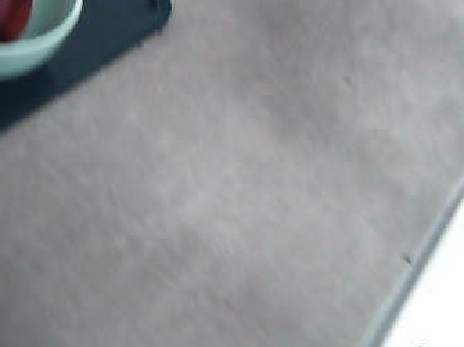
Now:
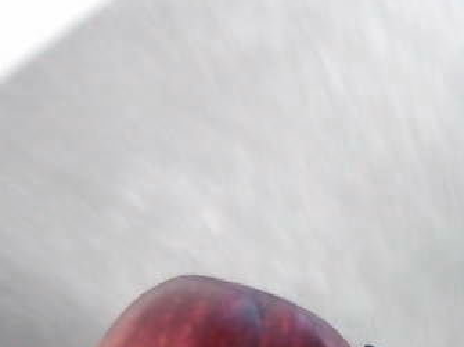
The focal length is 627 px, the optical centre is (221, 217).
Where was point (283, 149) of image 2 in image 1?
out of view
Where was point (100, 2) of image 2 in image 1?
out of view
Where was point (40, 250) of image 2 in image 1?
out of view
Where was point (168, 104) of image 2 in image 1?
out of view
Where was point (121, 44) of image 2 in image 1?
out of view
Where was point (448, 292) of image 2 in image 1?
out of view
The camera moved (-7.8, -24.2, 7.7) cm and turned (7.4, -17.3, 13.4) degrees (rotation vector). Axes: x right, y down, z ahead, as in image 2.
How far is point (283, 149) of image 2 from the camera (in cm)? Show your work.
In image 1: out of view, so can't triangulate
Estimated depth: about 56.5 cm
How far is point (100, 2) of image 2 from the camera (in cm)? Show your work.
In image 1: out of view, so can't triangulate
Estimated depth: about 68.2 cm
